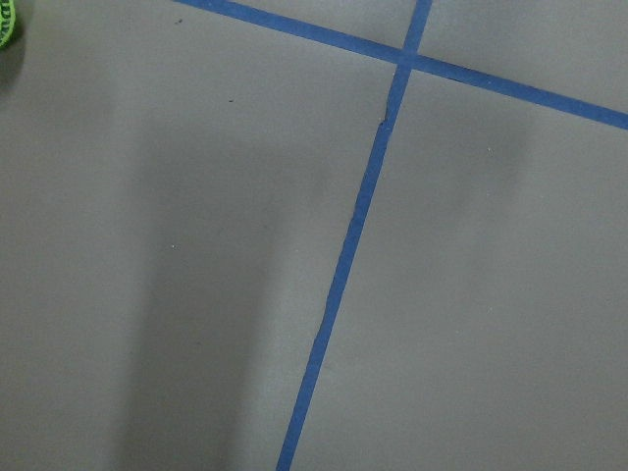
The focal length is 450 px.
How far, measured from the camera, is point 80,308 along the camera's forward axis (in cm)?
33.5

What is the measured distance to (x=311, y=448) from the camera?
33.7 centimetres

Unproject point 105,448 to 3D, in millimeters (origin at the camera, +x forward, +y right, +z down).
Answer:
(344, -159, 163)

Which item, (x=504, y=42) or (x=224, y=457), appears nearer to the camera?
(x=504, y=42)

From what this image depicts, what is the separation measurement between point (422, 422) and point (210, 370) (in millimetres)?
160

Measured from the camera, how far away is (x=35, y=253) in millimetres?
333

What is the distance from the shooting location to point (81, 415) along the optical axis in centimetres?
34.2

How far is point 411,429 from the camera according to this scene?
33.3cm

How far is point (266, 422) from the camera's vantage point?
1.106 feet

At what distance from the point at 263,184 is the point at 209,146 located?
0.153 feet

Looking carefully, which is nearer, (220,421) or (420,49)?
(420,49)

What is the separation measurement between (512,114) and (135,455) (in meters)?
0.370

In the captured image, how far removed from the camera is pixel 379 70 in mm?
312

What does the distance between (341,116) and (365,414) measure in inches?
8.51

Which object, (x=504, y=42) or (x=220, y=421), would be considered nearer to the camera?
(x=504, y=42)

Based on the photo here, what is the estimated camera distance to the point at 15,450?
34.7 centimetres

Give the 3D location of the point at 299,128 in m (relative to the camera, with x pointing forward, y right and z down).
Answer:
(0.317, -0.011, -0.074)

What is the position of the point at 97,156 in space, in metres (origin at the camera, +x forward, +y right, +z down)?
(0.325, -0.156, -0.056)

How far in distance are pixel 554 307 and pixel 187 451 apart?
289 mm

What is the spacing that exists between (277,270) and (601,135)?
24.2cm

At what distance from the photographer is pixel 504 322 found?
1.060 ft
